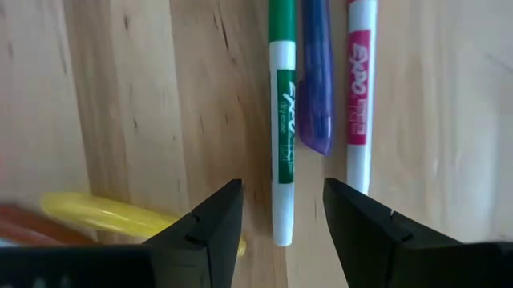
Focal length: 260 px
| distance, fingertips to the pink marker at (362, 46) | 3 inches. |
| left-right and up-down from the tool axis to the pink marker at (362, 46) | 1 inch right, 2 inches up. |
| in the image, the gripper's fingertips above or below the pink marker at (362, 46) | Below. |
